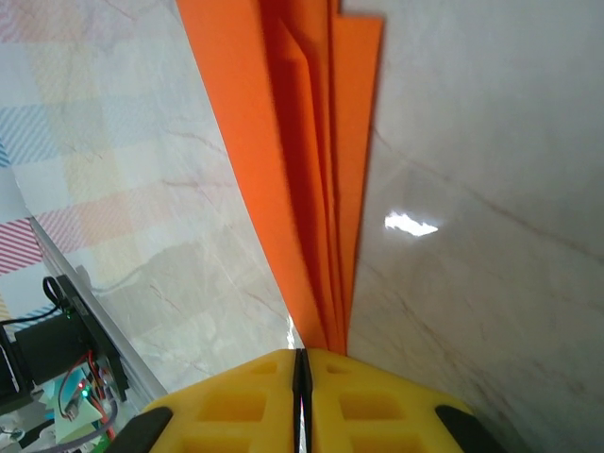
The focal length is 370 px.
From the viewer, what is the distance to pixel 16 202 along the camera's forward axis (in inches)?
23.49

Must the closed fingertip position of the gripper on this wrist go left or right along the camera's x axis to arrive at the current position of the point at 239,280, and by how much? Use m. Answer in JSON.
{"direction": "left", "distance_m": 0.019}

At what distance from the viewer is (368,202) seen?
0.212ft

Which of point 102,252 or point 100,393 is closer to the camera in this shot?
point 102,252

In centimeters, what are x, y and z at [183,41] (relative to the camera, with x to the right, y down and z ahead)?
(-2.8, -4.6, 9.1)

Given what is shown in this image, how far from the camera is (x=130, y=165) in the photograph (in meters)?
0.15

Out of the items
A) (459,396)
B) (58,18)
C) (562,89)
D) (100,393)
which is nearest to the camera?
(562,89)

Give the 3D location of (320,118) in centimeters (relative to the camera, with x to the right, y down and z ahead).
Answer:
(0.4, -1.9, 6.3)

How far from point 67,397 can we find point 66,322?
0.292 feet

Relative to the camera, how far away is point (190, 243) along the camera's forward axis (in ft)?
0.43

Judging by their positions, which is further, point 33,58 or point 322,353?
point 33,58

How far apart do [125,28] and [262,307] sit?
0.308 feet

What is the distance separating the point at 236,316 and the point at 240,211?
0.135 ft

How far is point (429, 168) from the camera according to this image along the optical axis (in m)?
0.05

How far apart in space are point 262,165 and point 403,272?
0.117ft

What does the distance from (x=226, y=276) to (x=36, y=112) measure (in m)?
0.24

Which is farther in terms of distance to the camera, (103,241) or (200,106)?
(103,241)

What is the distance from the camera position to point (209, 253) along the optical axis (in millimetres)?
121

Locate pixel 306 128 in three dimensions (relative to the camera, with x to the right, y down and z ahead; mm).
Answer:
(2, -18, 66)

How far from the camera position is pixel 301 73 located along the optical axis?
62 millimetres

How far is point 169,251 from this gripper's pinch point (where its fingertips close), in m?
0.08

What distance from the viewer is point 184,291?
0.15 meters

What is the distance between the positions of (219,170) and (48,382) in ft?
1.43

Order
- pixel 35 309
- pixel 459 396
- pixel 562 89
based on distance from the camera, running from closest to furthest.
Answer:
pixel 562 89 → pixel 459 396 → pixel 35 309

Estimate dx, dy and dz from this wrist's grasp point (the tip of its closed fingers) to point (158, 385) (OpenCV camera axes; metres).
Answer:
(-0.099, 0.075, 0.164)

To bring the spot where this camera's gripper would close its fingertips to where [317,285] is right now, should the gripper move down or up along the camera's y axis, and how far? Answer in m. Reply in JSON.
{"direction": "up", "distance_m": 0.023}

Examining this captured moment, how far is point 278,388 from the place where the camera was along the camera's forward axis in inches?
2.71
